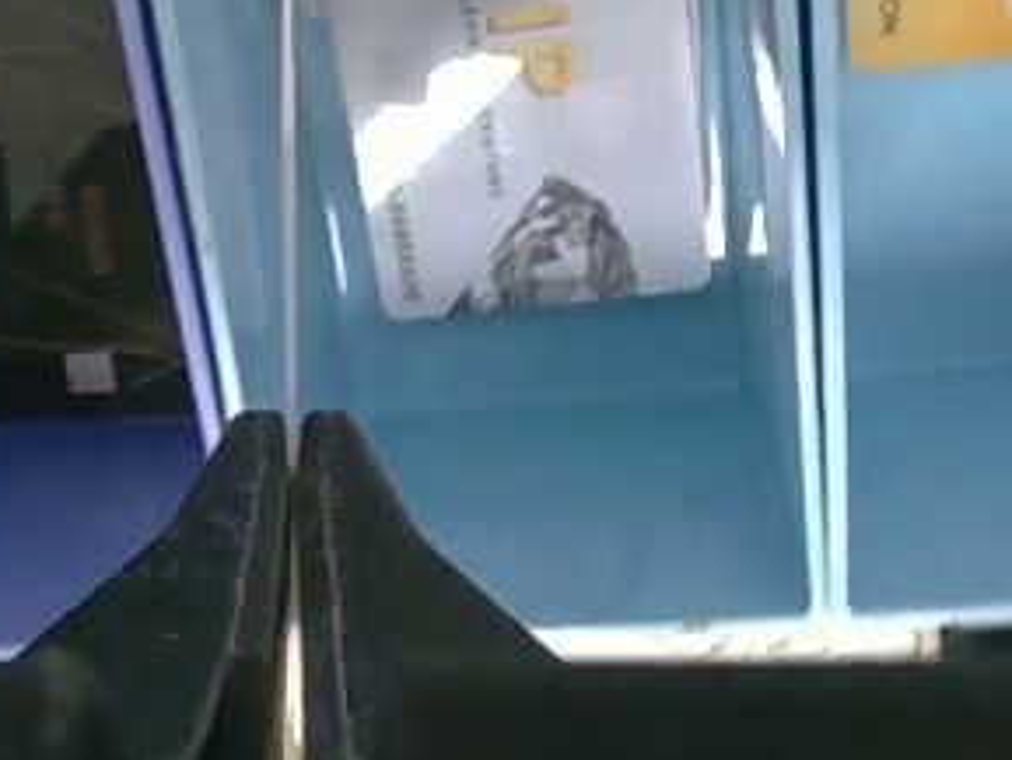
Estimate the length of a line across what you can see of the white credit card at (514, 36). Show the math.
Real size ≈ 5.5 cm
Edge pixels: (336, 56), (691, 18)
Apparent size = √((691 − 336)² + (56 − 18)²) = 357 px
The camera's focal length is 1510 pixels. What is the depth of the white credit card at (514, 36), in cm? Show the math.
Depth = focal length × real size ÷ apparent size = 1510 × 5.5 ÷ 357 = 23.3 cm
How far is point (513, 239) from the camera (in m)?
0.245
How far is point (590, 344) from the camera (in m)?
0.252
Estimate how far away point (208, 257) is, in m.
0.190
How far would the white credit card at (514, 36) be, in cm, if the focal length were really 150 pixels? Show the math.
Depth = focal length × real size ÷ apparent size = 150 × 5.5 ÷ 357 = 2.3 cm
